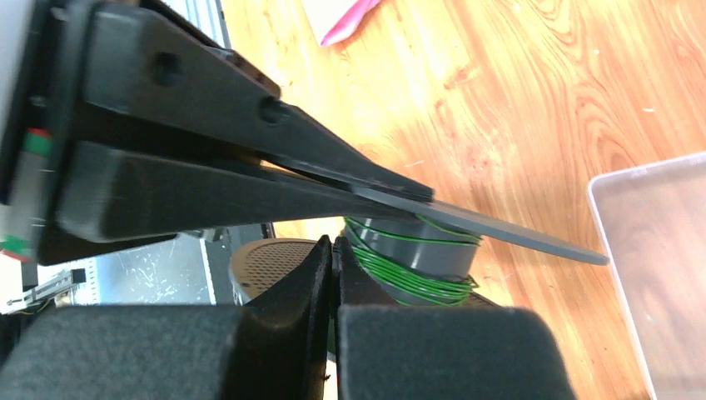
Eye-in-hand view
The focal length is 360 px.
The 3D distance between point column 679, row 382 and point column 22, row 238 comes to 39.4 centimetres.
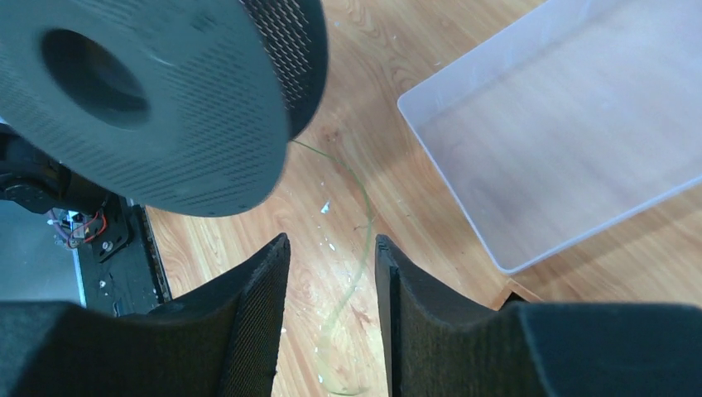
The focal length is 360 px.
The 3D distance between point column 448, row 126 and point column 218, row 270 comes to 30.2 centimetres.
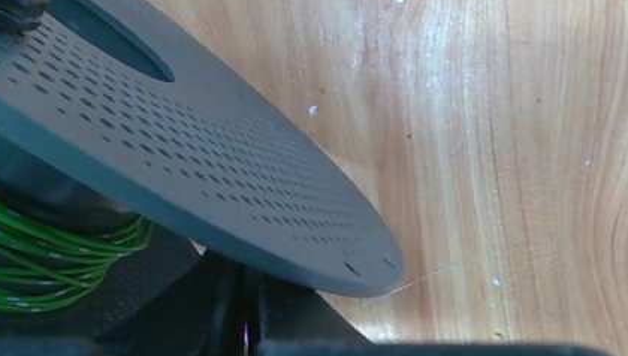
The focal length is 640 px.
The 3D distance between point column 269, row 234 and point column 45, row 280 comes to 7.2 centimetres.
